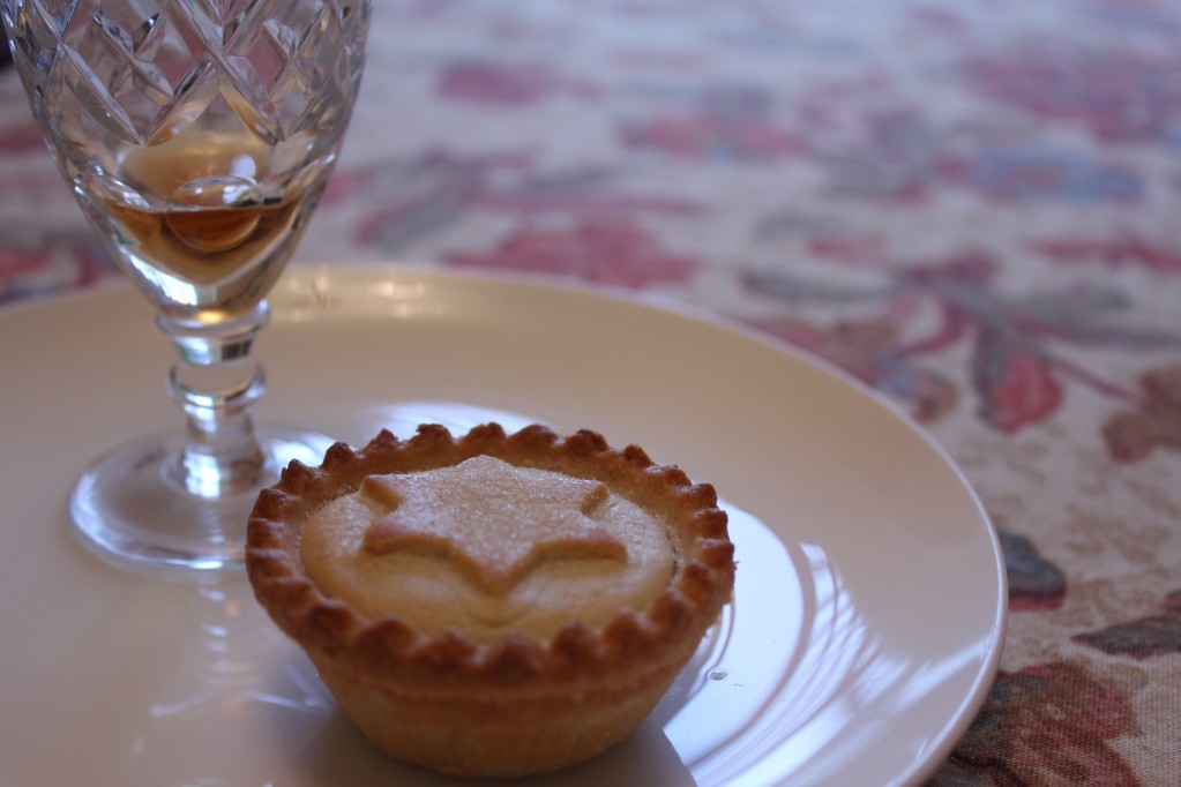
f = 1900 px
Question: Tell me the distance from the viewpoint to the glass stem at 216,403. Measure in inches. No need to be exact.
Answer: 12in

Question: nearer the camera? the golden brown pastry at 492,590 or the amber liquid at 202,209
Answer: the golden brown pastry

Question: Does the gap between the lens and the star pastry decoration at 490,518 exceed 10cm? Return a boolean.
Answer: true

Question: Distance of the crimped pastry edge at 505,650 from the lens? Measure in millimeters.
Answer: 239mm

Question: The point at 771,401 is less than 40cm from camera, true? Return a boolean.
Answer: true

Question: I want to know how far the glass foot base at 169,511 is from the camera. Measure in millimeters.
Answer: 310mm

